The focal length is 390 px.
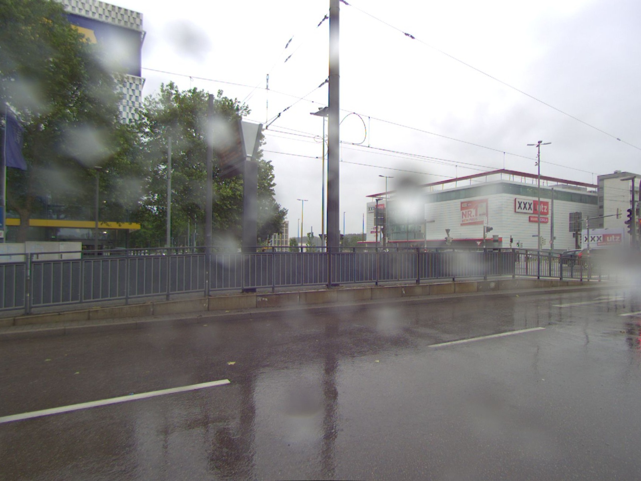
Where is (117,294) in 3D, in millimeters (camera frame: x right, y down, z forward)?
(-3577, 921, 6961)

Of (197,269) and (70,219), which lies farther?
(70,219)

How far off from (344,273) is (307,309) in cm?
172

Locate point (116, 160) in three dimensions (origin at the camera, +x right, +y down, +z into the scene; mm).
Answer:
(-14991, -5655, 29103)

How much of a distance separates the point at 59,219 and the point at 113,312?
48.6 m

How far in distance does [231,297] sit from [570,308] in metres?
13.7

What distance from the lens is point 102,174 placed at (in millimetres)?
29976

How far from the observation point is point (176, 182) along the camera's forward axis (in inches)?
1420

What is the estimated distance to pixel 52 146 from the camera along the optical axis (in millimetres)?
29360

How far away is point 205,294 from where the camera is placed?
7668mm

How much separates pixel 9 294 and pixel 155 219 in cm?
3225

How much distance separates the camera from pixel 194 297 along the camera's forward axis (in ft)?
24.7

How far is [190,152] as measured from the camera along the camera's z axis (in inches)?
1424

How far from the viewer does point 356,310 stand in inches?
352

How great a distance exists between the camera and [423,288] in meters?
10.7

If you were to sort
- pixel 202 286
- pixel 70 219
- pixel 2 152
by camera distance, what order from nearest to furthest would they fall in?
pixel 202 286, pixel 2 152, pixel 70 219

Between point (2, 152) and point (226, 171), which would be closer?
point (226, 171)

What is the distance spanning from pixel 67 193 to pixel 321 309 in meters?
38.6

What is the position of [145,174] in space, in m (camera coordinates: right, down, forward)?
(-14.43, -5.18, 32.70)

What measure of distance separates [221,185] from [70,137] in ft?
38.7

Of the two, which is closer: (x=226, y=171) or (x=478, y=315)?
(x=226, y=171)

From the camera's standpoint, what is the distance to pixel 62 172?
30.6 metres

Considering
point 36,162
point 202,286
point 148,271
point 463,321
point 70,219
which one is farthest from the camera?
point 70,219
